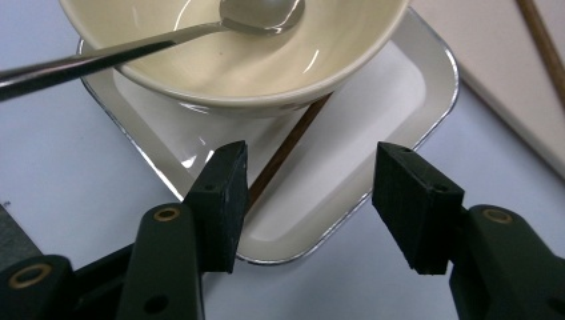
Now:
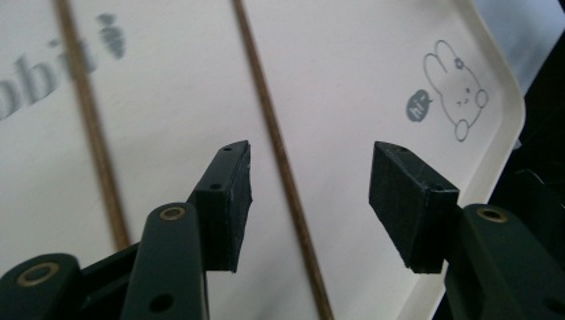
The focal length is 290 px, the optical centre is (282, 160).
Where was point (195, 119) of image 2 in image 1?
out of view
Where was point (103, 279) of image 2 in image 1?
on the gripper
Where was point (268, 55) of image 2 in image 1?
out of view
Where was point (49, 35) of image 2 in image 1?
out of view
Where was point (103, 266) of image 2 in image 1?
on the gripper
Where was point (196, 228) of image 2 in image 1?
on the gripper
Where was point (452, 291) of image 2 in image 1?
on the gripper
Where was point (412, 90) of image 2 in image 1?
out of view
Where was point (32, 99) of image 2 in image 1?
out of view
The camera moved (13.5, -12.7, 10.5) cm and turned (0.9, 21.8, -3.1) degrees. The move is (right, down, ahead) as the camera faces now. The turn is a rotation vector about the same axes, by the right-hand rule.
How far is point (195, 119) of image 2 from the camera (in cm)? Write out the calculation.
In image 1: out of view, so can't triangulate
Depth ≈ 13.5 cm
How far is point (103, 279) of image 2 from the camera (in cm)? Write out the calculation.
In image 1: it moves with the camera, so can't triangulate
Depth ≈ 6.4 cm
